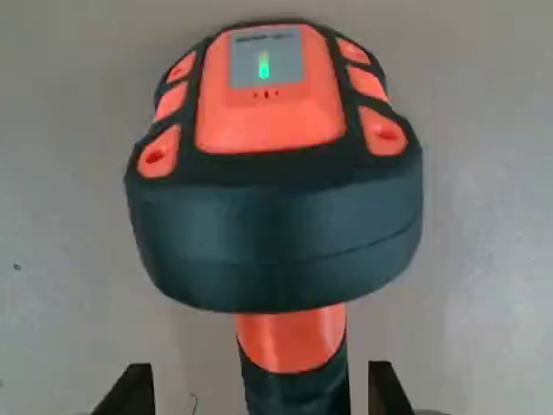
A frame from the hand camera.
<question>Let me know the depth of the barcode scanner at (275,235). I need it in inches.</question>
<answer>Estimated at 3.6 in.</answer>
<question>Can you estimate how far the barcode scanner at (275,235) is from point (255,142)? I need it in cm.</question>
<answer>Close to 2.1 cm.</answer>
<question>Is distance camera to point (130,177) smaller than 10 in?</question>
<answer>Yes.</answer>
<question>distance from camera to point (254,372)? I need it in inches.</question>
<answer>Looks like 4.9 in.</answer>
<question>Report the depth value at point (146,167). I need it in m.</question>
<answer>Estimated at 0.100 m.</answer>
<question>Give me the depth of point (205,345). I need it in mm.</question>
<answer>Roughly 197 mm.</answer>
